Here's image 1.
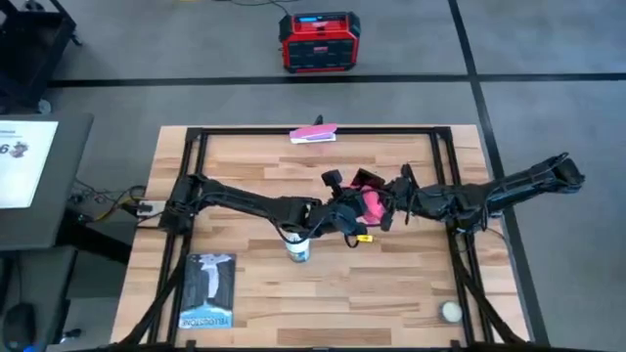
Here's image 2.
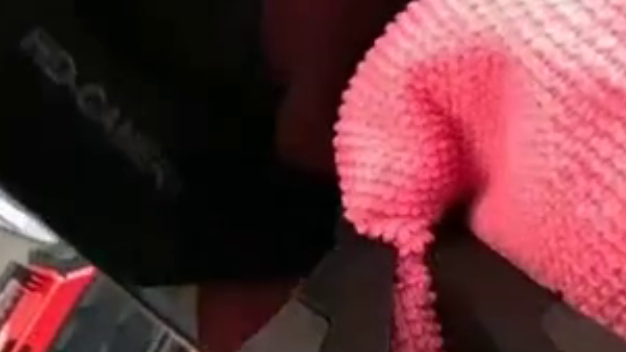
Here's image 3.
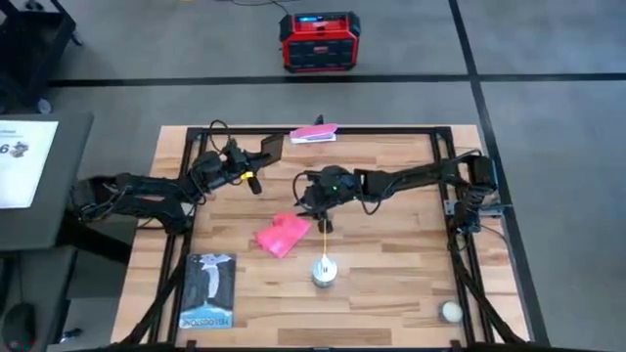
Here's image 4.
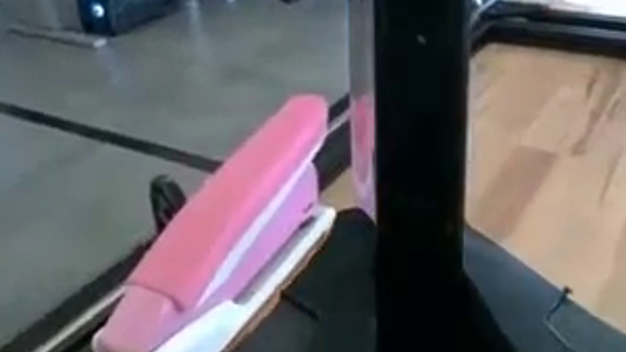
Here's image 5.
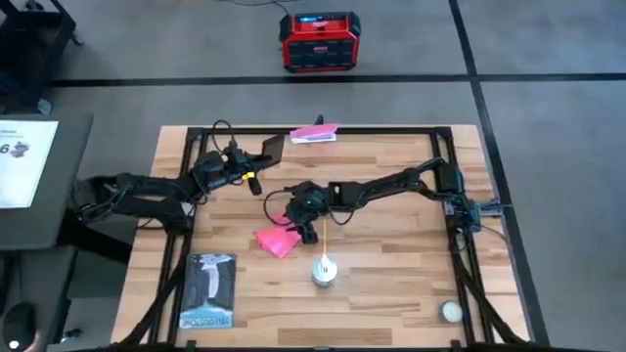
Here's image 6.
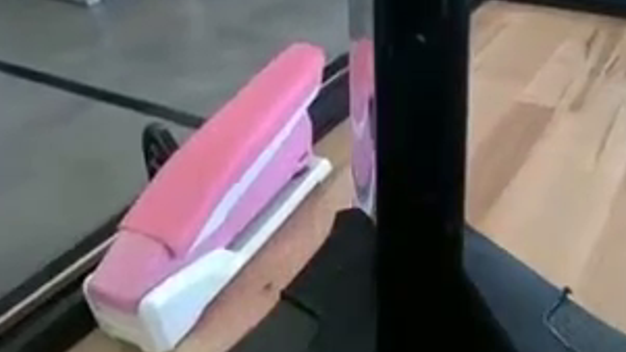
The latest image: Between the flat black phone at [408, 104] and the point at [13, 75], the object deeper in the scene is the point at [13, 75].
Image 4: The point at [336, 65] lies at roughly two hundred eighty-four centimetres from the camera.
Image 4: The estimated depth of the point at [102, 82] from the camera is two hundred eighty-six centimetres.
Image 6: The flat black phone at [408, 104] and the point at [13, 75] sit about two hundred seventy-three centimetres from each other.
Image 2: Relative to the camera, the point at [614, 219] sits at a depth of eight centimetres.
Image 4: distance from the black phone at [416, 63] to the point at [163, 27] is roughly three hundred fifty-four centimetres
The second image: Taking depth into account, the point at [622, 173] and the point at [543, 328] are two centimetres apart.
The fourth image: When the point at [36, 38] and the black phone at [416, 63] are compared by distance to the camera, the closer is the black phone at [416, 63].
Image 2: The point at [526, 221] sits eight centimetres from the camera.
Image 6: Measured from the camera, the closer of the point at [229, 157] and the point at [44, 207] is the point at [229, 157].
